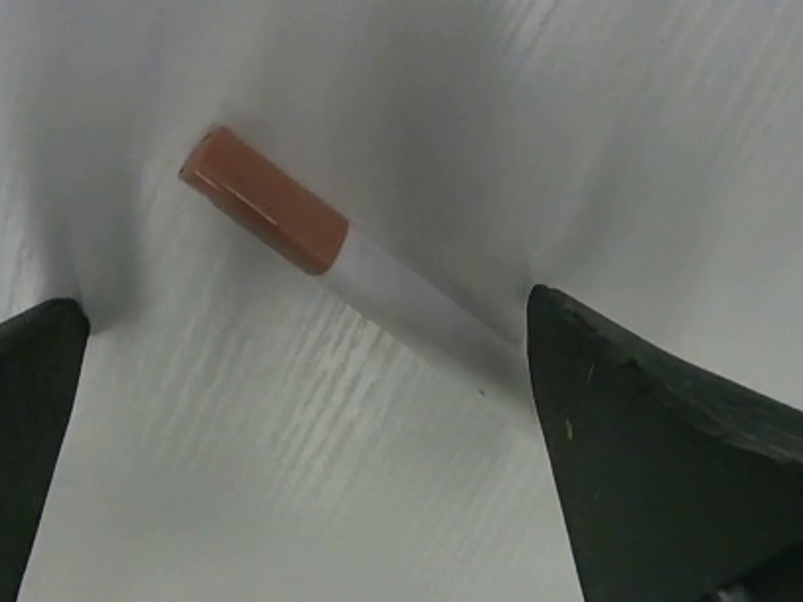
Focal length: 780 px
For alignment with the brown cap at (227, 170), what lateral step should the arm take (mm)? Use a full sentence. The off-center distance of the brown cap at (227, 170) from the gripper centerline is 13mm left.
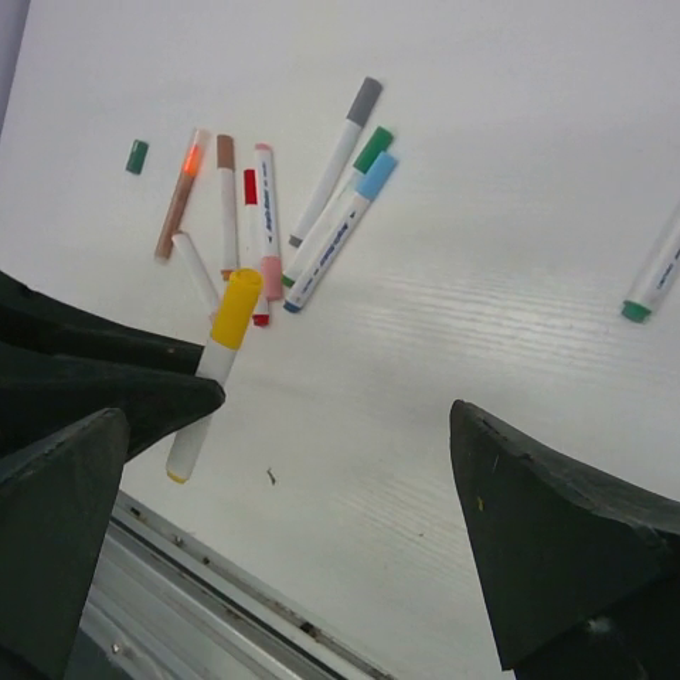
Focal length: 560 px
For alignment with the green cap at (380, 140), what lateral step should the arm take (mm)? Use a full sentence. The off-center distance of the green cap at (380, 140) from the gripper centerline is 55mm right.
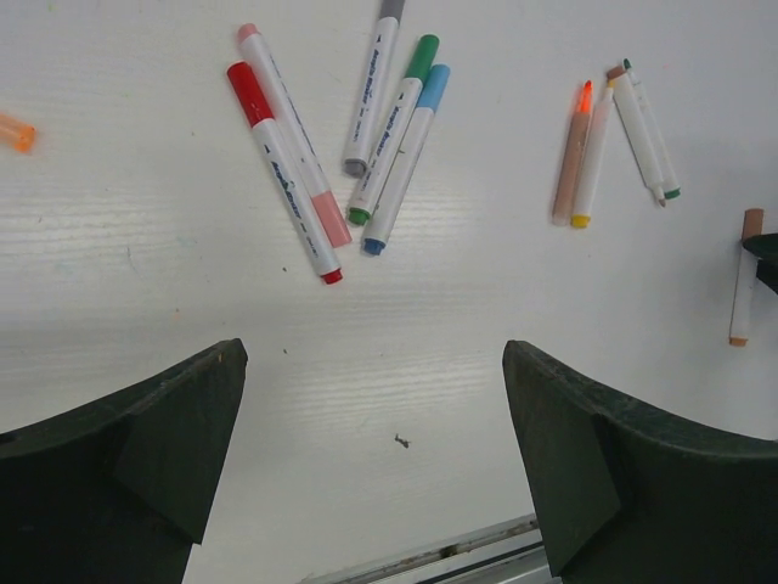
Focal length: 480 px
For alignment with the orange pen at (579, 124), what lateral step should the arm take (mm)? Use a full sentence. The off-center distance of the orange pen at (579, 124) from the gripper centerline is 137mm right.
